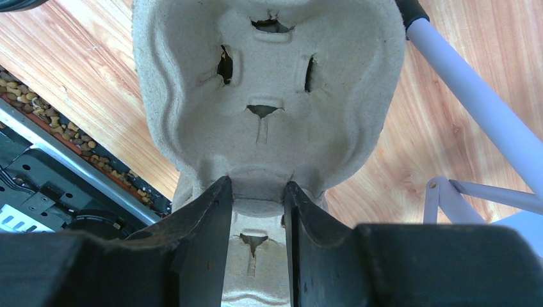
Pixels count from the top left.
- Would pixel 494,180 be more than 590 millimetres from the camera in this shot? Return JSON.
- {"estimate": false}
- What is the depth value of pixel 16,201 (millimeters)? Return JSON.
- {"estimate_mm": 260}
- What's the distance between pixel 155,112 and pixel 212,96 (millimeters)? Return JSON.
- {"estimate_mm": 34}
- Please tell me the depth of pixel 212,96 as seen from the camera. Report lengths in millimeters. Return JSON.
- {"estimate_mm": 142}
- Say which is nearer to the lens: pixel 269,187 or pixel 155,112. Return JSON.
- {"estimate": "pixel 155,112"}
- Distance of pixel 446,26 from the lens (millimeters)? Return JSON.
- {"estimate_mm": 191}
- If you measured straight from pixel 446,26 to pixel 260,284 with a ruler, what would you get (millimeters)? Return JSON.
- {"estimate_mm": 225}
